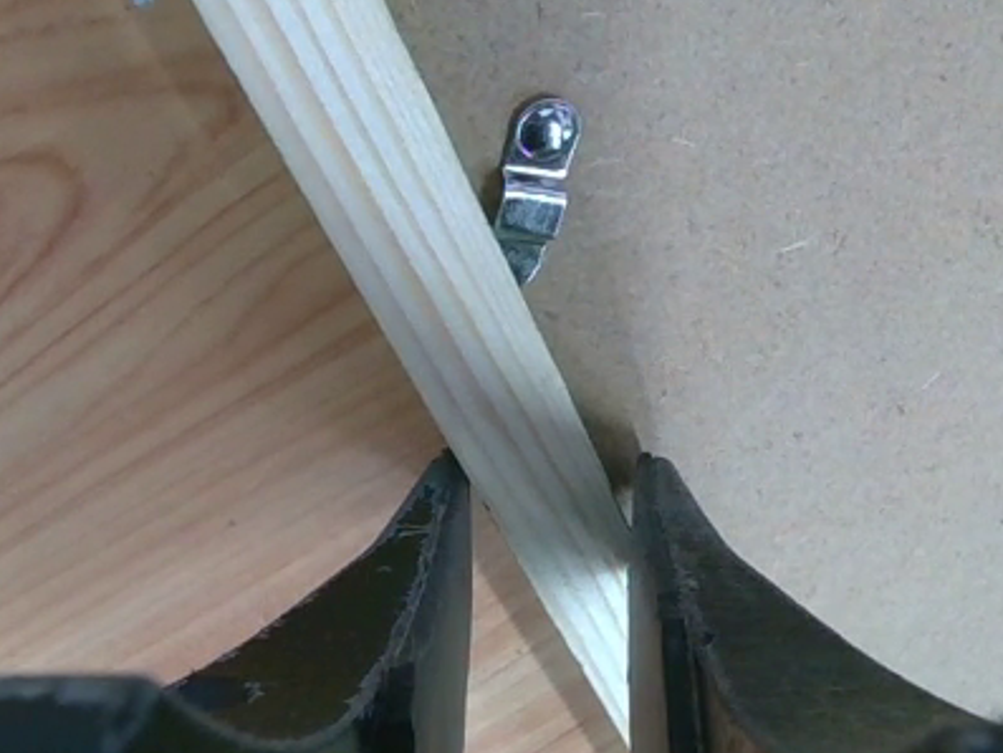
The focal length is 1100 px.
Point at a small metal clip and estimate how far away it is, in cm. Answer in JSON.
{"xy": [546, 120], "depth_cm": 12.5}
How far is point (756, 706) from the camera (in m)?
0.071
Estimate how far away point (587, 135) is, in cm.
12.9
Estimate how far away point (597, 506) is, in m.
0.151
